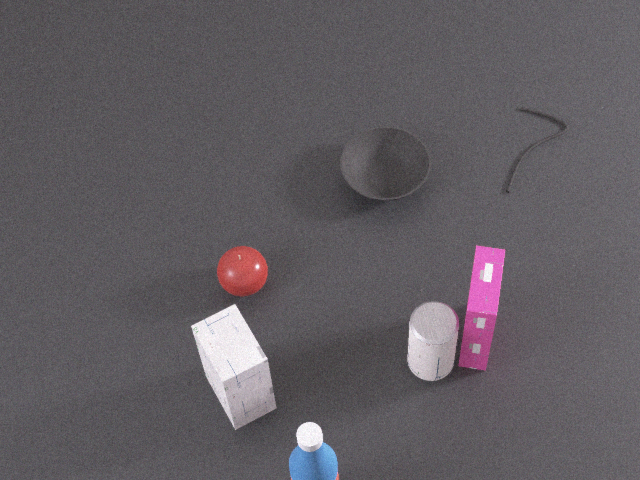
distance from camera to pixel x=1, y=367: 1.61 metres
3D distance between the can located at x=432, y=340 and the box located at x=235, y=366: 0.26 metres
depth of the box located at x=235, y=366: 1.42 metres
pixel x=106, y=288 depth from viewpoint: 1.67 metres
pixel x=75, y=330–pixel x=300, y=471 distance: 0.47 metres
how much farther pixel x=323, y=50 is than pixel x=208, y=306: 0.26 metres
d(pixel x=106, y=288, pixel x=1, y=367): 0.19 metres
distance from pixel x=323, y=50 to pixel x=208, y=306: 0.53 metres
